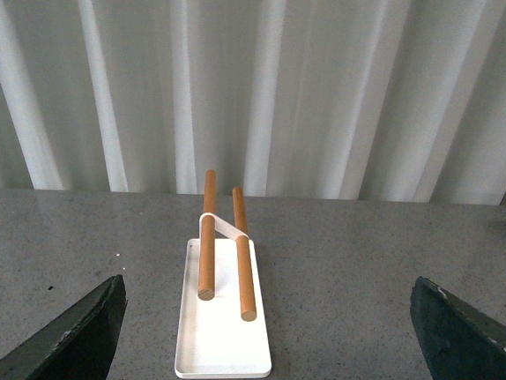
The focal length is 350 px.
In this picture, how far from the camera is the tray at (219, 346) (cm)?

Somewhere near 41.0 cm.

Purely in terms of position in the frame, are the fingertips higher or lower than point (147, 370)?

In the frame, the fingertips appear higher than point (147, 370).

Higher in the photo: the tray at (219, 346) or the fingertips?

In the photo, the fingertips appear higher than the tray at (219, 346).

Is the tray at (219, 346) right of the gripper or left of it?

I'm going with left.

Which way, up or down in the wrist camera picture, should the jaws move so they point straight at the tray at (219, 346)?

Needs to go down.

